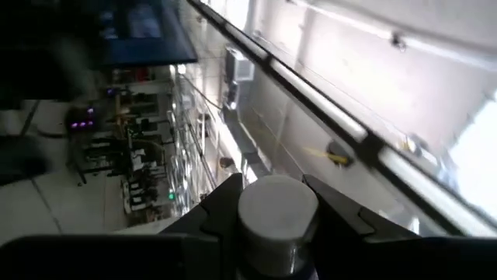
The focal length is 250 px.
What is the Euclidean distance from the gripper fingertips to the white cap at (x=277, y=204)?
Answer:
About 1.0 in.
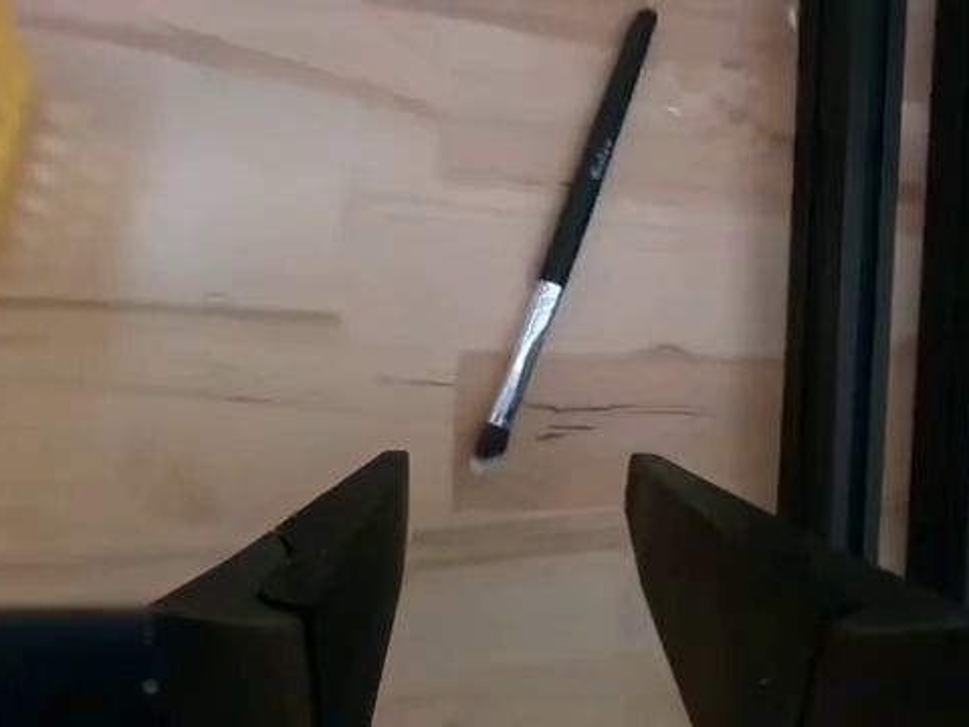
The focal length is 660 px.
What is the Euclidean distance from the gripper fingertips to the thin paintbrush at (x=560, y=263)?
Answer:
About 3.4 in.
